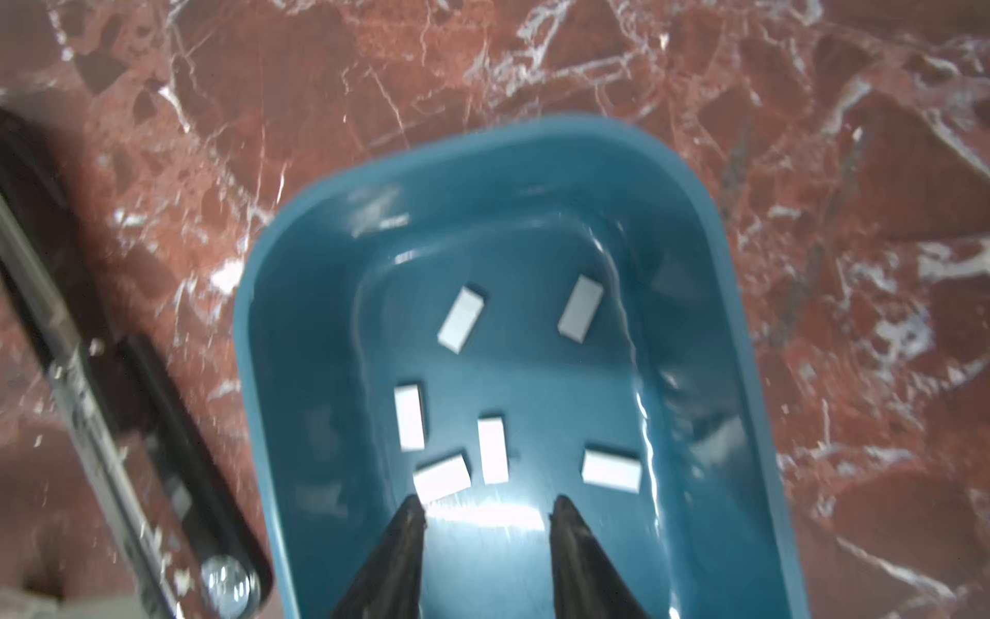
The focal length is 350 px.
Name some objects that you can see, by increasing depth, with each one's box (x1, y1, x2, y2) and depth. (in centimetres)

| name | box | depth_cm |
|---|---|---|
| white rectangular block | [582, 449, 642, 493] | 16.8 |
| white rectangular block | [558, 275, 603, 343] | 16.9 |
| white rectangular block | [478, 417, 509, 485] | 17.1 |
| white rectangular block | [437, 287, 484, 354] | 17.2 |
| white rectangular block | [413, 454, 471, 503] | 17.3 |
| blue plastic bin | [235, 117, 808, 619] | 17.3 |
| white rectangular block | [394, 384, 425, 451] | 17.3 |

